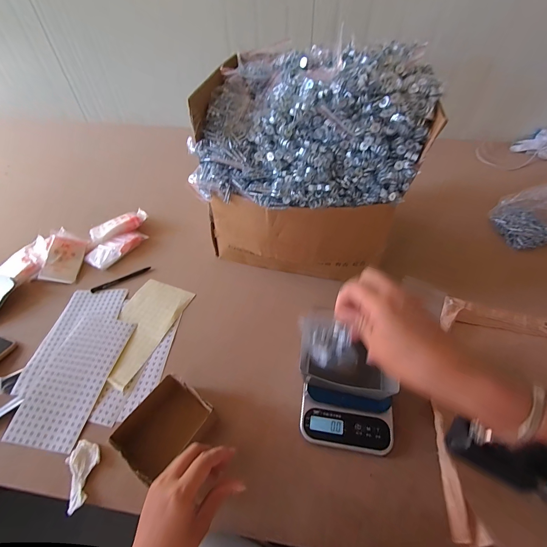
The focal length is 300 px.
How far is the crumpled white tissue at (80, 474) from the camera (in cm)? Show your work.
Edge pixels: (95, 443), (68, 515)
Actual size ≈ 11.9 cm
Size in the image = sqrt((95 - 68)^2 + (515 - 443)^2) = 77 px
Depth = focal length * actual size / size in the image = 300 * 11.9 / 77 = 46.4 cm
